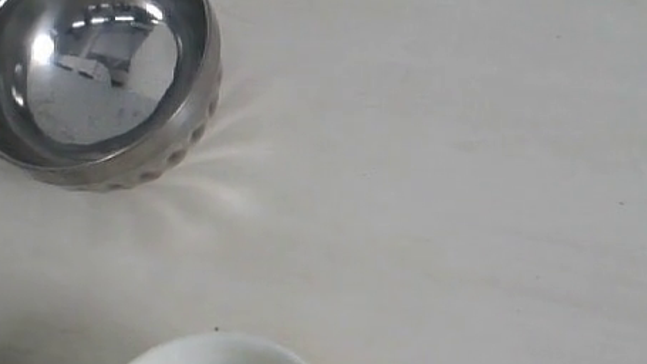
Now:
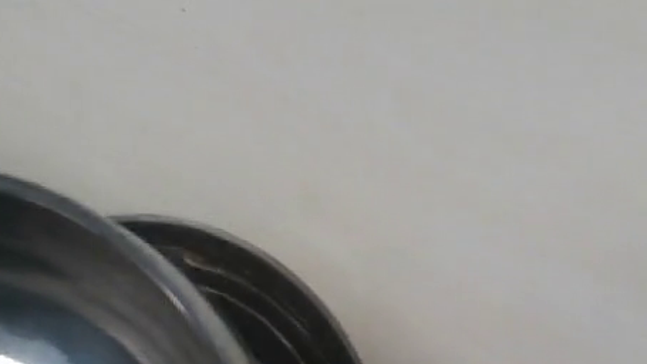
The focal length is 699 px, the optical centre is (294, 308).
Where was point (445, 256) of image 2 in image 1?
[109, 265]
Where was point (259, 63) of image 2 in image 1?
out of view
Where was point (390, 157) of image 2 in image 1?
[75, 218]
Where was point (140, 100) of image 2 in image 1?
out of view
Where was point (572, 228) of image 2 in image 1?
[172, 234]
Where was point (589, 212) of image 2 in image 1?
[180, 224]
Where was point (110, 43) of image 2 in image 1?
out of view
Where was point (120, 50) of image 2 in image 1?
out of view
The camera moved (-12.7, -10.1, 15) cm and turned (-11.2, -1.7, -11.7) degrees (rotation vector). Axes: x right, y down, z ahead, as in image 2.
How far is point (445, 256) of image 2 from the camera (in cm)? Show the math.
Match in image 1: (109, 265)
Lens distortion: small
Without the rotation = (109, 265) rotated by (11.2, 1.7, 11.7) degrees = (152, 90)
Parallax in x = 152 - 445 = -293 px
Pixels from centre = 152 - 294 = -142 px
Depth = (focal length * move right - pixels from centre * move ahead) / parallax = (699 * (-12.7) - (-142) * 15) / (-293) = (-8877.3 - (-2130)) / (-293) = -6747.3 / (-293) = 23.0 cm
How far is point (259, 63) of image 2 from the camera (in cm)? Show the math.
Match in image 1: out of view, so can't triangulate
Estimated depth ~ 25.6 cm
